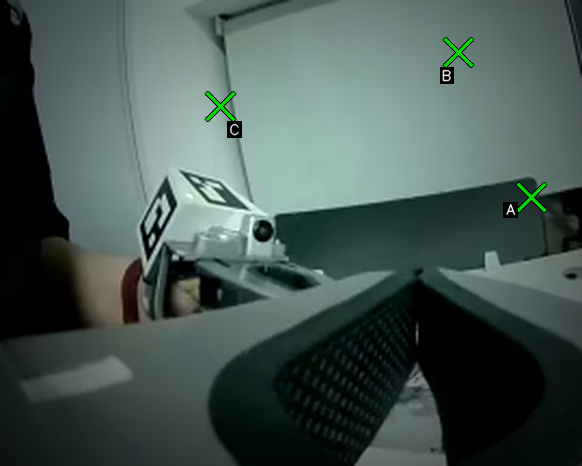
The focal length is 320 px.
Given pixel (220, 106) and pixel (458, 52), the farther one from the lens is pixel (220, 106).
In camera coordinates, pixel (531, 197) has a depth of 0.716 meters.
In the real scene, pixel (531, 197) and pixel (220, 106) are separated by 1.112 meters, point to point.
